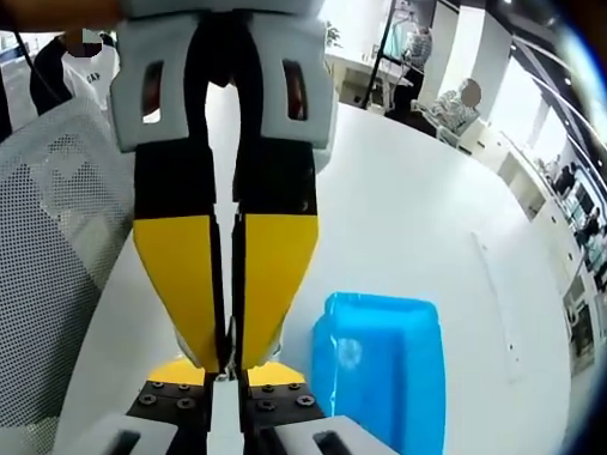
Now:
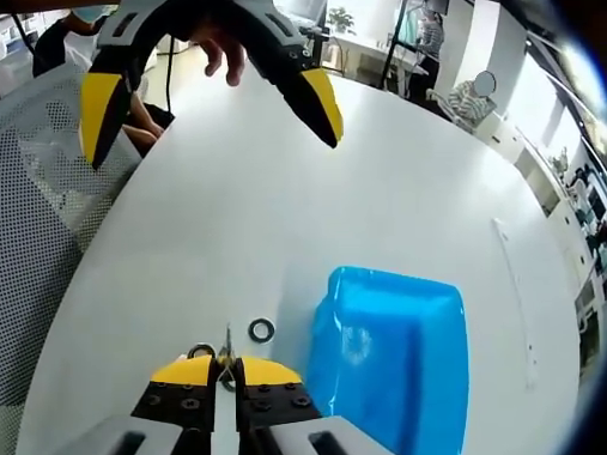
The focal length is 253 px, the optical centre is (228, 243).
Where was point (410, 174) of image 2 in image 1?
[394, 197]
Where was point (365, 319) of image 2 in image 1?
[356, 333]
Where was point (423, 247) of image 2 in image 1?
[405, 265]
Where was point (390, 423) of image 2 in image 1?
[382, 421]
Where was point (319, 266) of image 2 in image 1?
[314, 289]
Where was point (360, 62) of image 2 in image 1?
[346, 76]
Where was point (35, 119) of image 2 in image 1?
[49, 153]
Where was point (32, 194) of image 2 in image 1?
[49, 228]
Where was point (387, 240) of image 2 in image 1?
[373, 262]
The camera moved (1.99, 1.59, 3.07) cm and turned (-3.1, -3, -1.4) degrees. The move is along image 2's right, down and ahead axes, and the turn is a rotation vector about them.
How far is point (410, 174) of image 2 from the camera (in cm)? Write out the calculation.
Match in image 1: (394, 197)
Lens distortion: too large to triangulate
Estimated depth ~ 29.7 cm
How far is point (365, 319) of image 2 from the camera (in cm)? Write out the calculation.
Match in image 1: (356, 333)
Lens distortion: too large to triangulate
Estimated depth ~ 17.5 cm
